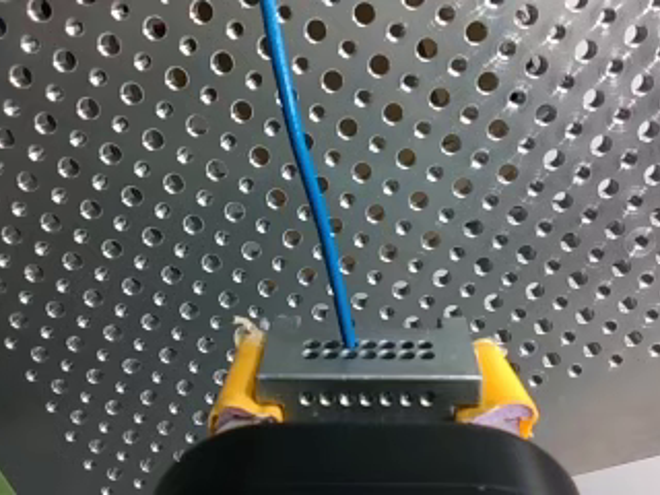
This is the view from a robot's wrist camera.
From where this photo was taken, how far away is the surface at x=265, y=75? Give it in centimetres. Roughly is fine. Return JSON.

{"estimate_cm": 26}

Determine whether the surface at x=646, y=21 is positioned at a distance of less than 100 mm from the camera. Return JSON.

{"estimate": false}

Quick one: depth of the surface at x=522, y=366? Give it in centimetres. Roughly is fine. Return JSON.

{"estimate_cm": 31}

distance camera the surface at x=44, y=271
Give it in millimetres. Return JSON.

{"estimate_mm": 296}

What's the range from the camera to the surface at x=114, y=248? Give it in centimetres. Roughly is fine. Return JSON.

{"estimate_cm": 29}

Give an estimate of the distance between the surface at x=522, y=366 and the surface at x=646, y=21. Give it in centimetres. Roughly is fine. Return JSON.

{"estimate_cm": 16}

